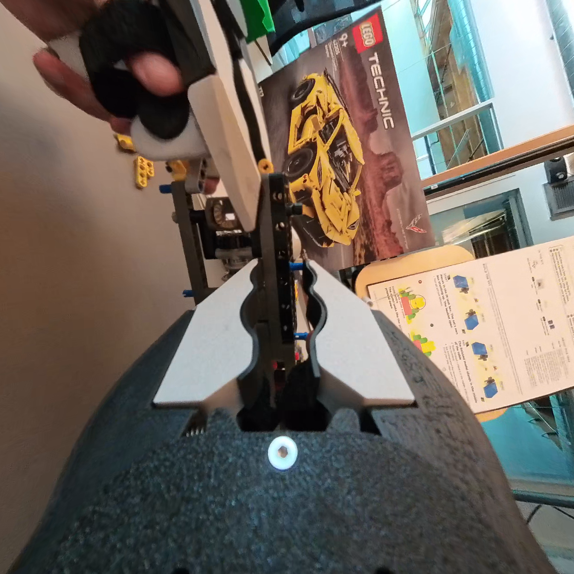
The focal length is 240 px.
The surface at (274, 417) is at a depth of 6.5 inches.
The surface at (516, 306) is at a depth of 18.3 inches.
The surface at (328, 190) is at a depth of 17.5 inches.
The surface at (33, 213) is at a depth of 6.0 inches.
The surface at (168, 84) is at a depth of 4.1 inches.
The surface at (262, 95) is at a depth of 17.8 inches.
